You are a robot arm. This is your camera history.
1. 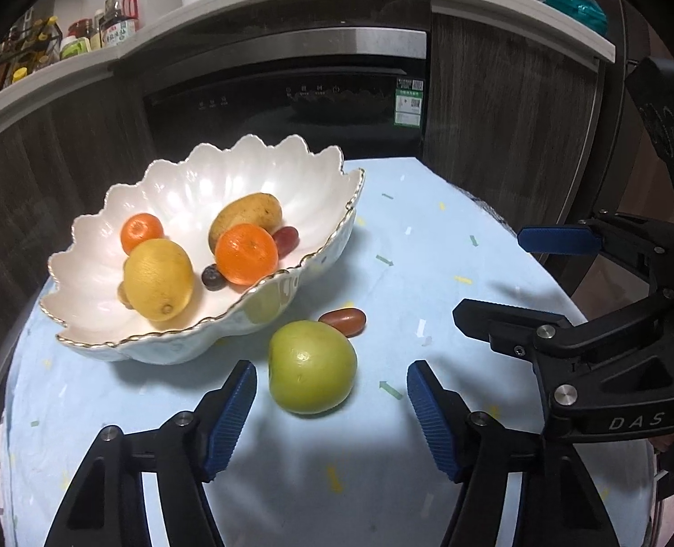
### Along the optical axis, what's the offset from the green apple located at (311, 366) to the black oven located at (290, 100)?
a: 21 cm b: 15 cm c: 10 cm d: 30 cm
d: 30 cm

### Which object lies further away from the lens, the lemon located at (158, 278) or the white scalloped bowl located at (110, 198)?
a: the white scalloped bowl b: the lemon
a: the white scalloped bowl

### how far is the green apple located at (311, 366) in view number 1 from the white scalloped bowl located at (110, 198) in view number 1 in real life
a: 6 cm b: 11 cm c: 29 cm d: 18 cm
c: 29 cm

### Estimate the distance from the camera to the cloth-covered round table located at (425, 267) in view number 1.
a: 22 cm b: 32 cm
a: 22 cm

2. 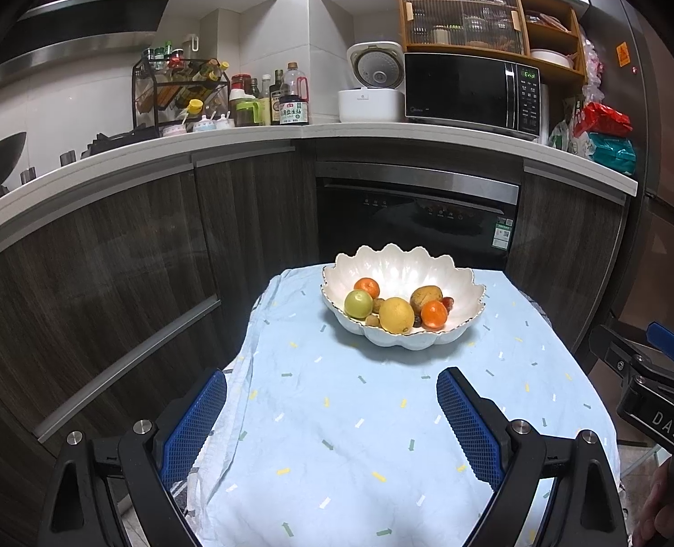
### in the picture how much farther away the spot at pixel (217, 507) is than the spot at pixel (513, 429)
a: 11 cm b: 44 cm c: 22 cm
a: 11 cm

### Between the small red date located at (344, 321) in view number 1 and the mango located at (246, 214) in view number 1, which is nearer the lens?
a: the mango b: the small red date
b: the small red date

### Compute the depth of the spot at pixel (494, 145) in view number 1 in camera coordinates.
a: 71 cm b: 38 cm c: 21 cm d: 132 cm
b: 38 cm

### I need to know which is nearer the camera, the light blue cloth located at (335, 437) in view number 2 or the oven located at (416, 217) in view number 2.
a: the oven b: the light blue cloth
b: the light blue cloth

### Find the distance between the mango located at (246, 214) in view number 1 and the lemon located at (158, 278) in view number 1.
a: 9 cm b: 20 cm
a: 9 cm

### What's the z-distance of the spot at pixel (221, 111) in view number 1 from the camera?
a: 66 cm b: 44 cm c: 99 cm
b: 44 cm

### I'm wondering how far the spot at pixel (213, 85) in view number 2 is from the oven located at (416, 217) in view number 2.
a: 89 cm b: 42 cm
a: 89 cm

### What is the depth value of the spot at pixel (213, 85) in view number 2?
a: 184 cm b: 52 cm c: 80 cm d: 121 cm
c: 80 cm

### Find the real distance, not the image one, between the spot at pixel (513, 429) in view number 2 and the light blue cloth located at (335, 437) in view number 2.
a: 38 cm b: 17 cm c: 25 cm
c: 25 cm

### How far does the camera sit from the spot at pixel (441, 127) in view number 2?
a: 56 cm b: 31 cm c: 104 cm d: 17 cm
a: 56 cm

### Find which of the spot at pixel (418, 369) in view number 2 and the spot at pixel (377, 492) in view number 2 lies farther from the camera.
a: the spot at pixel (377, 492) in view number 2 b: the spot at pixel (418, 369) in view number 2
b: the spot at pixel (418, 369) in view number 2

